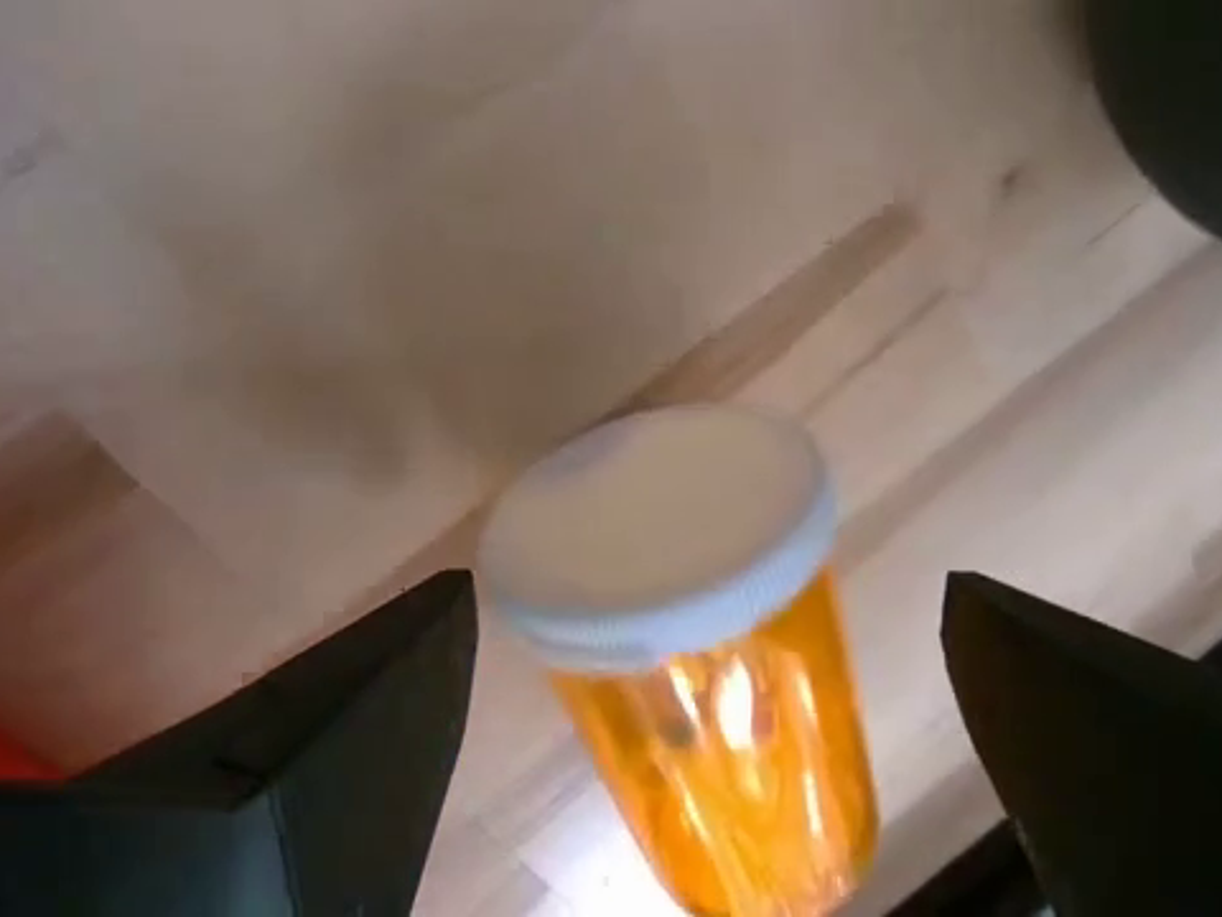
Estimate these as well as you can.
### How wide is the white cap @ column 660, row 533, for grasping purposes (m)? A rough figure will do.
0.04 m

